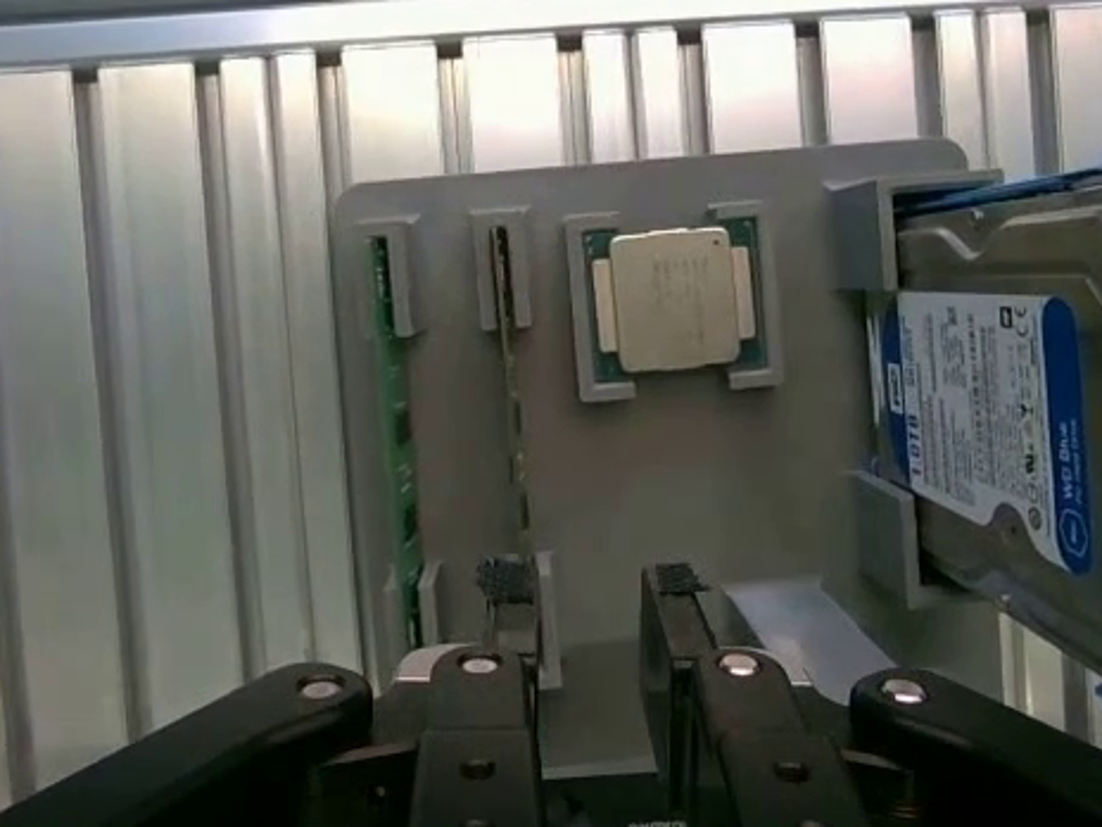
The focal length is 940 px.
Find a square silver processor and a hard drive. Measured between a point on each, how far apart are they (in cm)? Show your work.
Square silver processor: pixel (673, 276), depth ~ 29.1 cm
Hard drive: pixel (1072, 436), depth ~ 19.3 cm
Difference across the image ~ 7.9 cm
Depth difference = 29.1 - 19.3 = 9.8 cm
Total distance = sqrt(difference across the image**2 + depth difference**2) = sqrt(7.9**2 + 9.8**2) = 12.6 cm
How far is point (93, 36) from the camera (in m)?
0.30
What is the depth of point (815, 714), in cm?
10.3
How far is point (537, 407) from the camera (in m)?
0.30
